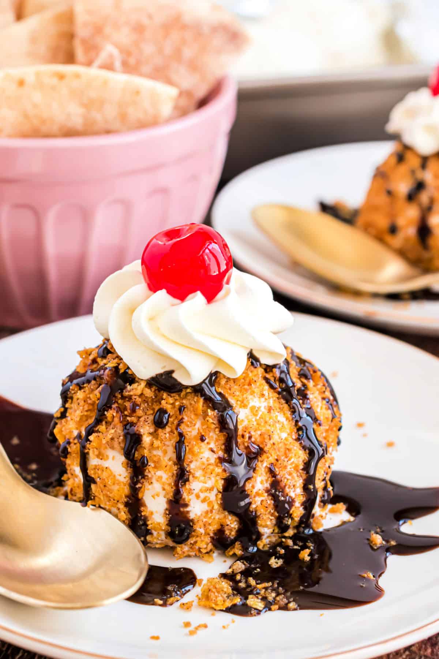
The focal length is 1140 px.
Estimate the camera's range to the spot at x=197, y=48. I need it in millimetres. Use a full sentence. The spot at x=197, y=48 appears at a camera distance of 394 mm.
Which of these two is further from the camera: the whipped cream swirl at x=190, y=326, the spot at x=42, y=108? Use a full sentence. Comparing the whipped cream swirl at x=190, y=326 with the spot at x=42, y=108, the object at greater depth is the spot at x=42, y=108.
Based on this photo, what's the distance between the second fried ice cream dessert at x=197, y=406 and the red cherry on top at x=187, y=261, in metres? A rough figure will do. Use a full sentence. distance from the second fried ice cream dessert at x=197, y=406 to the red cherry on top at x=187, y=261 is roughly 0.04 m
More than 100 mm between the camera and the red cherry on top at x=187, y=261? yep
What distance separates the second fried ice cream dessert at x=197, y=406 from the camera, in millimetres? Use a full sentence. The second fried ice cream dessert at x=197, y=406 sits 295 mm from the camera.
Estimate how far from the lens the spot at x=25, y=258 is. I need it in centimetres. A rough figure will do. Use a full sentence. The spot at x=25, y=258 appears at a camera distance of 39 cm.
